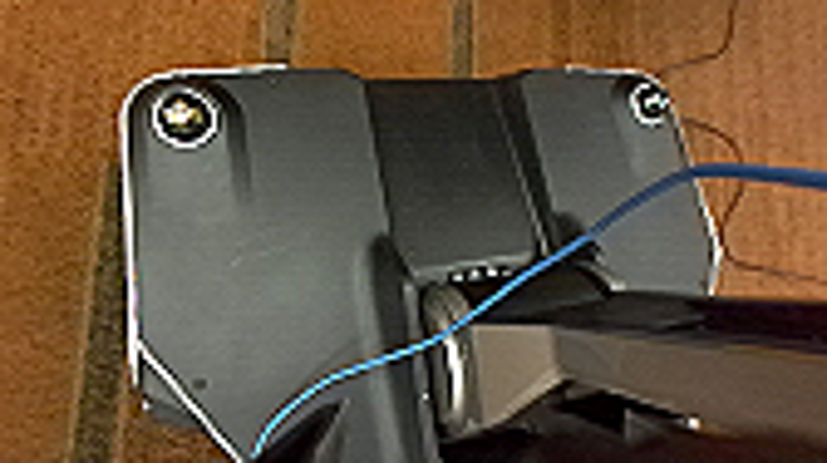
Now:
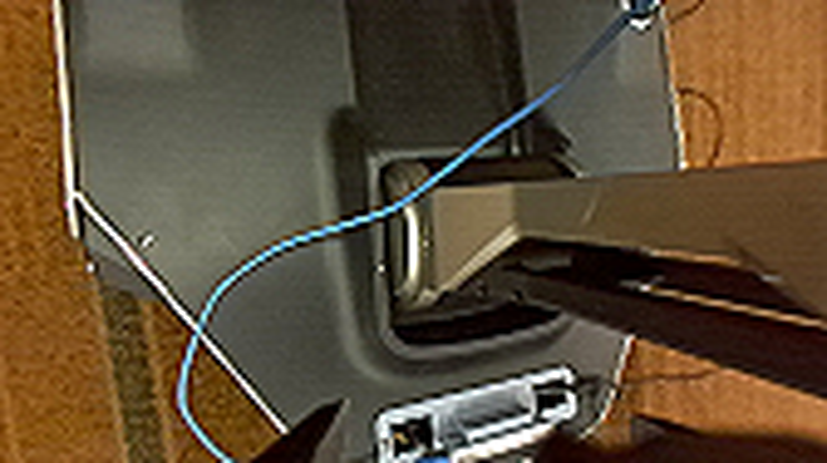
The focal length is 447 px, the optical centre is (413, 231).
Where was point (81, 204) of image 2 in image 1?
[141, 352]
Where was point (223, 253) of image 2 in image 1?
[272, 391]
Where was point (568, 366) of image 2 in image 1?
out of view
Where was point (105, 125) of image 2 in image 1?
[165, 278]
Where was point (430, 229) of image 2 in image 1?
[471, 362]
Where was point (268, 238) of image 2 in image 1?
[316, 372]
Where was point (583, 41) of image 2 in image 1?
[599, 145]
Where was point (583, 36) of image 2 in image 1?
[598, 140]
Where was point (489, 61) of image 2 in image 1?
[511, 172]
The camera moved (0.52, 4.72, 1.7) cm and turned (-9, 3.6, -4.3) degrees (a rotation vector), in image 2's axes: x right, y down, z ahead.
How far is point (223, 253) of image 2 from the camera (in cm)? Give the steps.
Same point in image 1: (272, 391)
Lens distortion: small
With the camera's turn undone = (272, 391) rotated by (9, -3.6, 4.3) degrees = (238, 306)
Disparity in y = 306 − 253 = 53 px
Pixels from centre = 306 − 231 = 75 px
Depth = (focal length × move down − pixels from centre × move ahead) / disparity = (447 × 4.72 − 75 × 1.7) / 53 = (2109.84 − 127.5) / 53 = 1982.34 / 53 = 37.4 cm
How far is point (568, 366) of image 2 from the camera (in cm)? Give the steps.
Same point in image 1: out of view, so can't triangulate
Depth ≈ 48.4 cm
